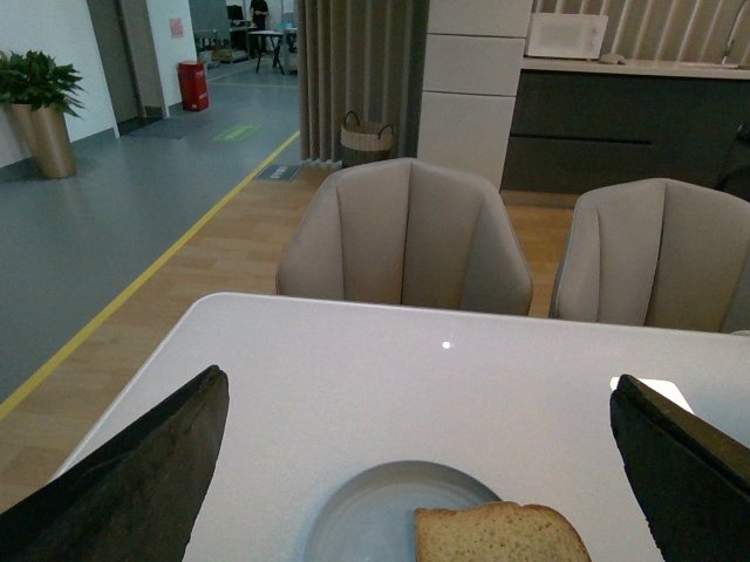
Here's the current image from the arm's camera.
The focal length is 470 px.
* **lateral correction for the plate located at (365, 515):** left
* **Image up/down needed from the gripper axis for the plate located at (365, 515):** down
* **the plate located at (365, 515) camera depth:** 17 inches
